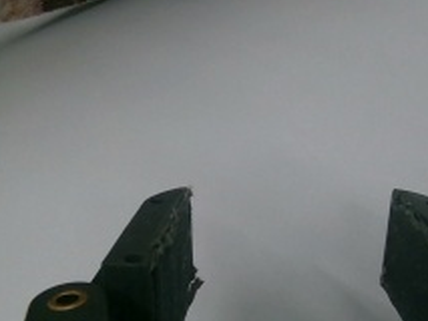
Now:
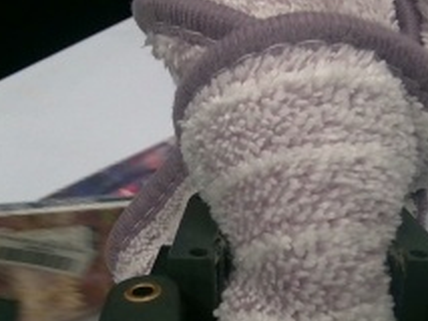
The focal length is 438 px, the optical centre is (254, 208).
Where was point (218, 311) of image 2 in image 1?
moved
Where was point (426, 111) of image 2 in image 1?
out of view
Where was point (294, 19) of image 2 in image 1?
out of view
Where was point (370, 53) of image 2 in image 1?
out of view
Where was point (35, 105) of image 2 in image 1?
out of view
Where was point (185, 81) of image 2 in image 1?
out of view
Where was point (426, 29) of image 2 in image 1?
out of view
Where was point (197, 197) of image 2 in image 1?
moved
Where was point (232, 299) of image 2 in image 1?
moved
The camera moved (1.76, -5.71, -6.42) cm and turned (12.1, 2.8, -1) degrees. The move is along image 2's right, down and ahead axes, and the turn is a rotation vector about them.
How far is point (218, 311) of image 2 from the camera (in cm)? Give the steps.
In image 1: it moved, so can't triangulate
Estimated depth ≈ 7.8 cm
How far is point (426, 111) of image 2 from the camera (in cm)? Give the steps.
In image 1: out of view, so can't triangulate
Estimated depth ≈ 8.8 cm
